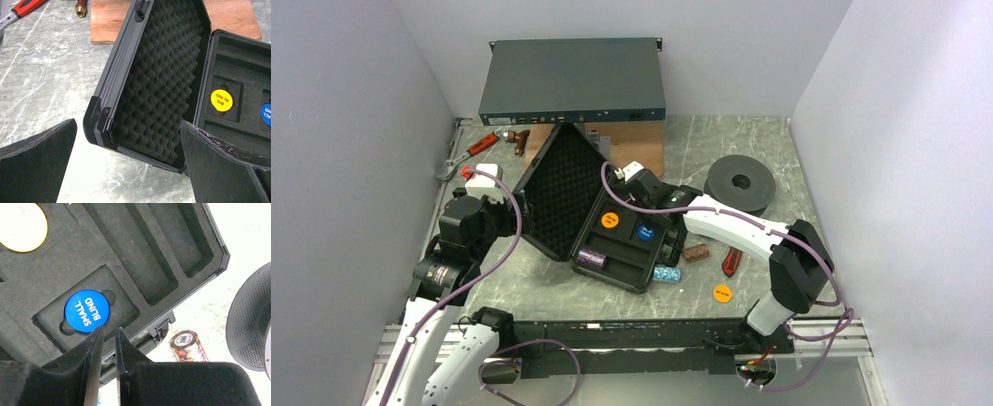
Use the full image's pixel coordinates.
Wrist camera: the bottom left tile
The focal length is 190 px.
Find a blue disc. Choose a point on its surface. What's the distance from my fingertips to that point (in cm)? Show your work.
Where the fingertips would meet: at (108, 330), depth ≈ 14.9 cm
Blue disc: at (86, 311), depth ≈ 20.3 cm
Forward = object depth - fingertip depth = 20.3 - 14.9 = 5.4 cm
Right of the fingertips ≈ -2.5 cm
Down from the fingertips ≈ -1.4 cm
Straight-line distance = √(forward² + right² + down²) = √(5.4² + (-2.5)² + (-1.4)²) = 6.1 cm
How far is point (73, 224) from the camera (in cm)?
17.6
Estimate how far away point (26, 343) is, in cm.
20.7
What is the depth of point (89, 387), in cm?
8.3
